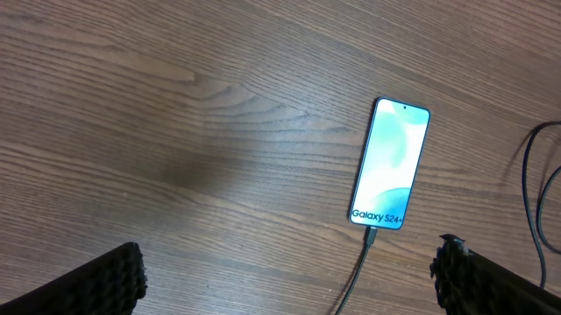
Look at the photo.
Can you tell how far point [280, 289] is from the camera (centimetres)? That's 35.3 centimetres.
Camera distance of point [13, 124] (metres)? 0.277 metres from the camera.
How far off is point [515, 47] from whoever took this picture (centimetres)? Somewhere near 37.4 centimetres.
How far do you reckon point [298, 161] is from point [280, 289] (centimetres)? Straight line: 16.2 centimetres.
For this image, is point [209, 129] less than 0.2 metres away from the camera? no
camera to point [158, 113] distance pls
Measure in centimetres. Roughly 30.1 centimetres.
